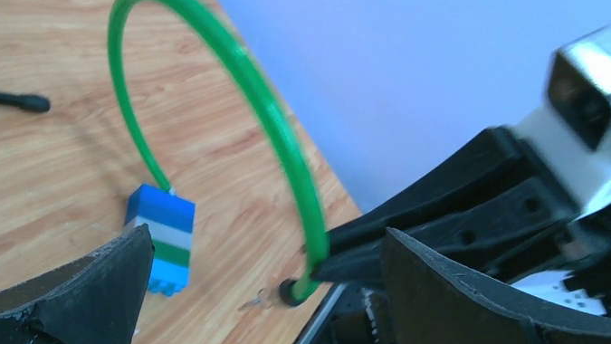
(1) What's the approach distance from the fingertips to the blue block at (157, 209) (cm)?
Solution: The blue block at (157, 209): 15.6 centimeters.
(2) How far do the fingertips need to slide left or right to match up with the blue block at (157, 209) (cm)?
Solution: From here, 11.4 centimeters to the left.
